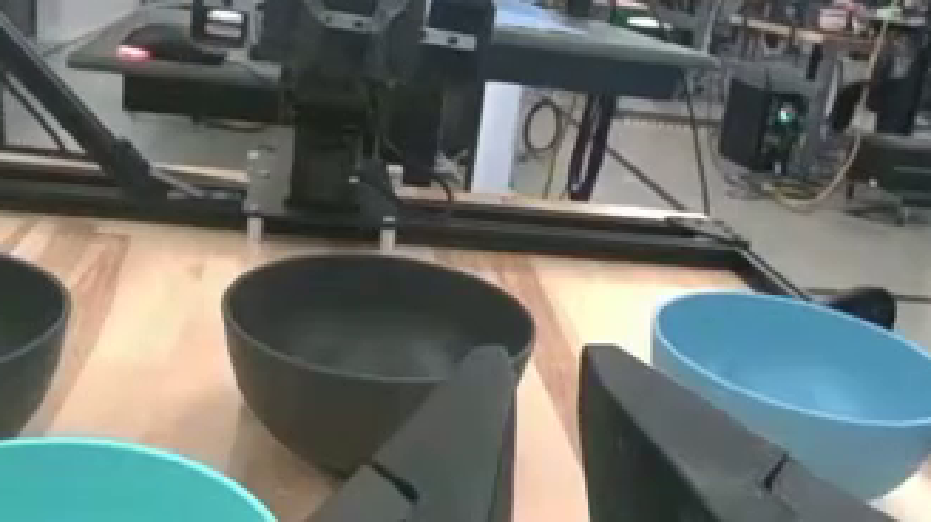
From the camera's own point of view, is the light blue bowl seen at (838,390) toward its right or left? Format: JSON

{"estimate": "right"}

Would lifting the light blue bowl seen at (838,390) straight up in the picture leave it on the left side of the image? Format: JSON

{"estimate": "no"}

